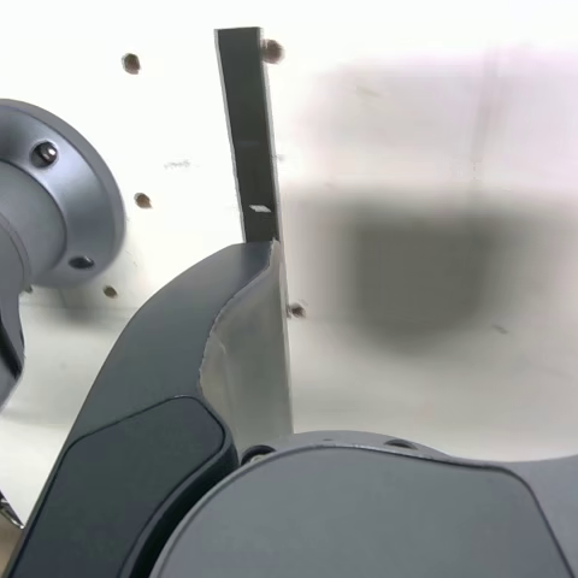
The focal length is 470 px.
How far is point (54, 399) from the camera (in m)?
0.358
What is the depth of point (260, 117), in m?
0.212
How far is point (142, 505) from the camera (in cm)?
6.1
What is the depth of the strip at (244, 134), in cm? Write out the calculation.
Actual size ≈ 2.0 cm
Opposite edges: (229, 137), (271, 131)
Size in pixels = sqrt((271 - 229)^2 + (137 - 131)^2) = 42 px
Distance from the camera = focal length * actual size / size in pixels = 470 * 2.0 / 42 = 22.4 cm
